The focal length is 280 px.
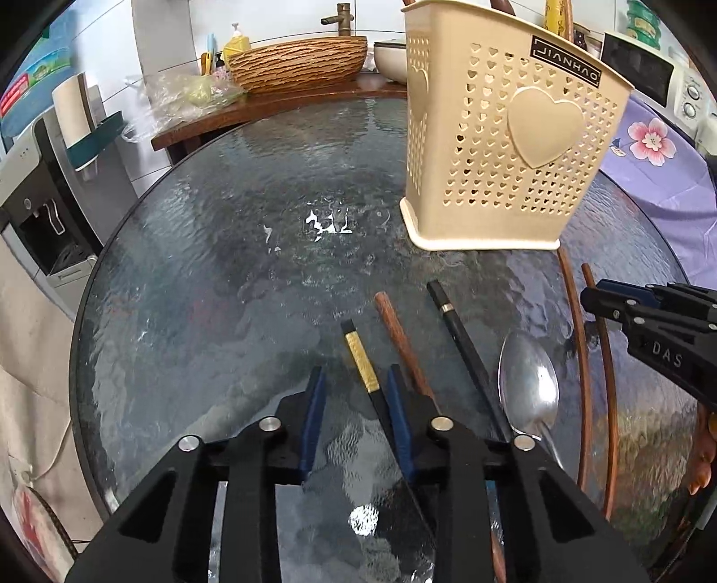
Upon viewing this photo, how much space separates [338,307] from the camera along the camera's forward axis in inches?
6.20

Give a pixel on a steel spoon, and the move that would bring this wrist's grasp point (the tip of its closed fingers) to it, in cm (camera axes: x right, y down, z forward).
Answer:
(529,386), offset (8.5, 0.7, -1.9)

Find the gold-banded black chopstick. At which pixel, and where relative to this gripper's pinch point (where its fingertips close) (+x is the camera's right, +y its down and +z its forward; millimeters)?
(361, 361), offset (2, -6, 1)

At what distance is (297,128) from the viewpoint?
0.35 m

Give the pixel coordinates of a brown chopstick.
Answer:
[399, 334]

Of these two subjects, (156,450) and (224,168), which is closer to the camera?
(156,450)

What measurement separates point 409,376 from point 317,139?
1.031 ft

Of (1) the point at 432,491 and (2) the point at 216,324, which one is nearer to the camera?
(1) the point at 432,491

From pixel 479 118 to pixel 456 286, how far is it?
0.331 feet

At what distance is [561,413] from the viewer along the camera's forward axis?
113mm

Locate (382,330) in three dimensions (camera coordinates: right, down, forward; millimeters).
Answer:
(13, 15, 148)

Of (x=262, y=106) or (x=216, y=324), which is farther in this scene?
(x=262, y=106)

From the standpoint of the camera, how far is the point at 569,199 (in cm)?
14.2

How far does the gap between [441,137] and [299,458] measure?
147 mm

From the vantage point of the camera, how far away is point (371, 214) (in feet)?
0.68

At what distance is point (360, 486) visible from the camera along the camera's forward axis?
0.335 feet

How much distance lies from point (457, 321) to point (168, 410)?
17.0 centimetres

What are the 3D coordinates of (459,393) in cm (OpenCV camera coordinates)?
(5.1, 4.5, 12.6)

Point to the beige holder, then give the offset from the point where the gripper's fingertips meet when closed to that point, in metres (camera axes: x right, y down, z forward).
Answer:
(493,148), offset (0.072, -0.116, -0.014)

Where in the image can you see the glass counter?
(202, 291)

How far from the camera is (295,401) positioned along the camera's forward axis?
0.10 m

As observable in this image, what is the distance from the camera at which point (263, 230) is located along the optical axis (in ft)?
0.66
